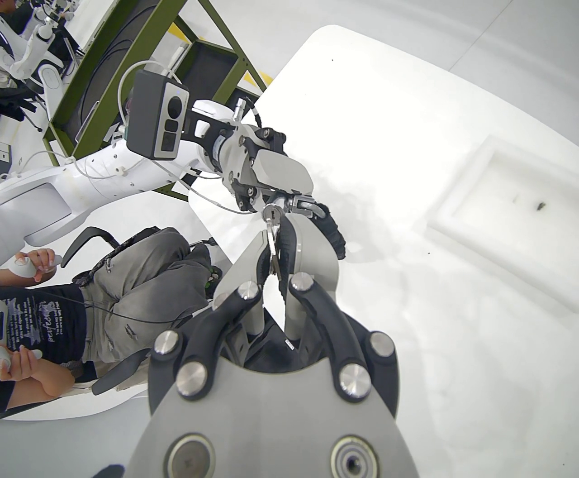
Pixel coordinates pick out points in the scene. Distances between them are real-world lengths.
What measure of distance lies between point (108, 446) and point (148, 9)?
1165mm

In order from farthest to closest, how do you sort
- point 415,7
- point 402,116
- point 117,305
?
point 415,7, point 117,305, point 402,116

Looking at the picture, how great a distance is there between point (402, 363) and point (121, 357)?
88.6 cm

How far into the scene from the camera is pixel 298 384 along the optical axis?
0.190 feet

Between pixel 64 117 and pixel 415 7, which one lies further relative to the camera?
pixel 415 7

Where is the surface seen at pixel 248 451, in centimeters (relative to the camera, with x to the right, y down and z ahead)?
(-0.7, 5.0, 4.6)

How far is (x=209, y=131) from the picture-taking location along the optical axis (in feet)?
0.859

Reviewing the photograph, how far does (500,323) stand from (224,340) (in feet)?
1.486

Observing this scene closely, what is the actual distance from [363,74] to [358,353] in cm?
57.2

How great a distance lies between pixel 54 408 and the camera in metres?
1.549

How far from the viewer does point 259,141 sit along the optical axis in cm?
21.4

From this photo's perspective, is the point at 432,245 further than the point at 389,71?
No

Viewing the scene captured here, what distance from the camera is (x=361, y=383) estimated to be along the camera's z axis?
5.4 centimetres

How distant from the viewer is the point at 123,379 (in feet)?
2.078

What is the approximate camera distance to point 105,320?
2.410 ft

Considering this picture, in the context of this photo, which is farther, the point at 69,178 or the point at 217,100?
the point at 217,100

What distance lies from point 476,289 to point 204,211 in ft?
1.988

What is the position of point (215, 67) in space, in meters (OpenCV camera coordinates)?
(-0.282, -0.730, 0.931)

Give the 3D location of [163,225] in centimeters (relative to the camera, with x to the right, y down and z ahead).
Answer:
(-86.0, -4.2, 159.3)

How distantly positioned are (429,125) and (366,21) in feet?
4.010

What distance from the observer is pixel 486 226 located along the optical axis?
33.1cm

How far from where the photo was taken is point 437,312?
34.8 centimetres

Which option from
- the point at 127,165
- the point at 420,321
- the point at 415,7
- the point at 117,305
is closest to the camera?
the point at 127,165
